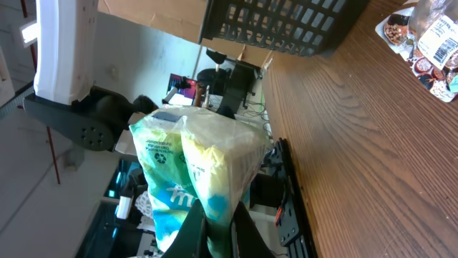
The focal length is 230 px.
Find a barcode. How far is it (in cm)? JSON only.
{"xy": [444, 51], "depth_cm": 24.8}
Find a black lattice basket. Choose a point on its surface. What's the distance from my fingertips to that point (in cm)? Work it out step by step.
Where the fingertips would meet: at (226, 213), depth ~ 9.5 cm
Black lattice basket: at (301, 28), depth ~ 46.3 cm
Forward = object depth - fingertip depth = 46.3 - 9.5 = 36.8 cm
Right of the fingertips ~ 15.0 cm
Down from the fingertips ~ -23.5 cm
Total distance = sqrt(forward**2 + right**2 + down**2) = sqrt(36.8**2 + 15.0**2 + (-23.5)**2) = 46.2 cm
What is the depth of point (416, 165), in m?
0.270
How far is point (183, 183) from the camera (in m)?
0.103
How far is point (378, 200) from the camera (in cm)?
30.6
